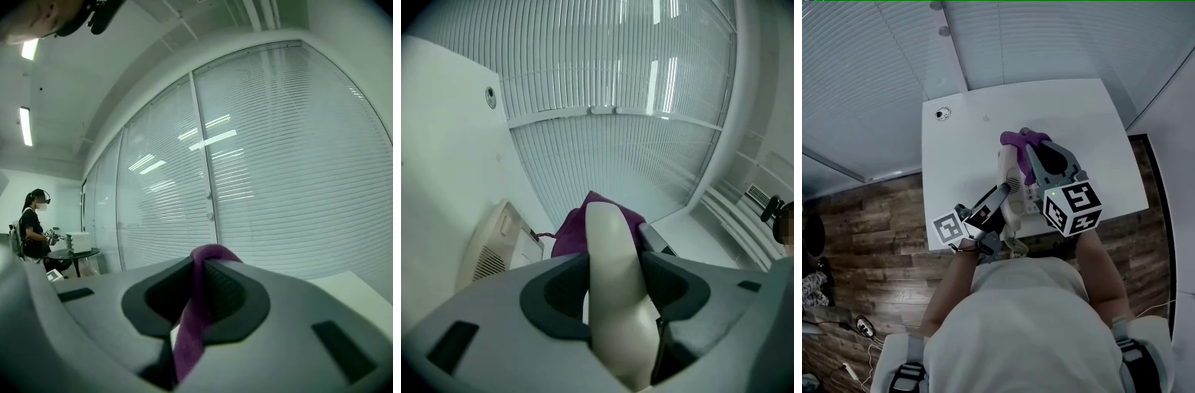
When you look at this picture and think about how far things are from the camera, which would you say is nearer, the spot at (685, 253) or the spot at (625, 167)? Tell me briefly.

Closer: the spot at (625, 167)

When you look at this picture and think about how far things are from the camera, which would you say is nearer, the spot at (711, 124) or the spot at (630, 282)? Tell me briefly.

Closer: the spot at (630, 282)

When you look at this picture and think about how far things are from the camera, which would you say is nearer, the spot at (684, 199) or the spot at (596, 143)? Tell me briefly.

Closer: the spot at (596, 143)

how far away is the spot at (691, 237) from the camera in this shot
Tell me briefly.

Somewhere near 113.5 cm.

